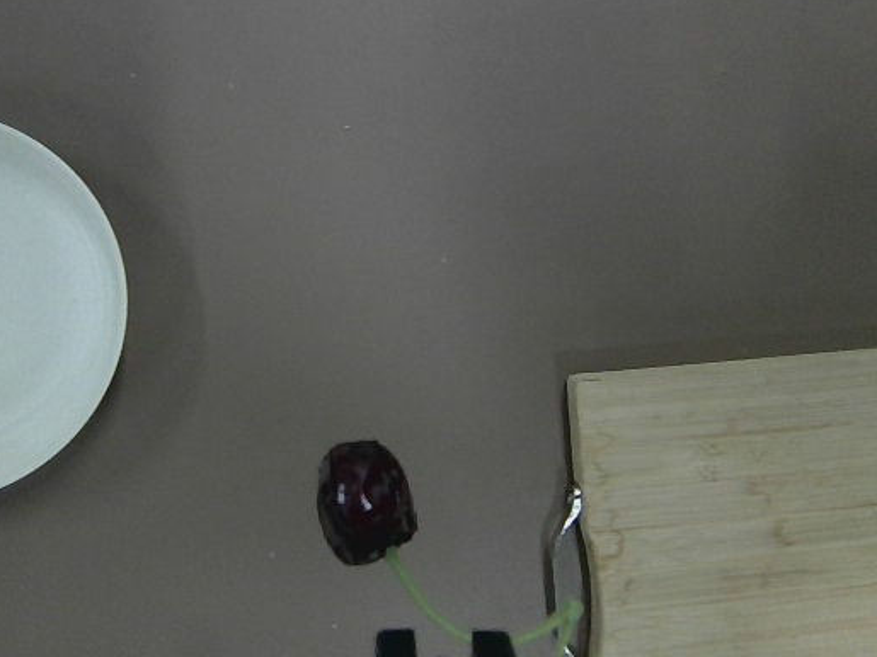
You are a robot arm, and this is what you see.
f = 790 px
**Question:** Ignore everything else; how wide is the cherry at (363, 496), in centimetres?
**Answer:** 2.4

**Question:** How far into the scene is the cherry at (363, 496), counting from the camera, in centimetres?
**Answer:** 19.9

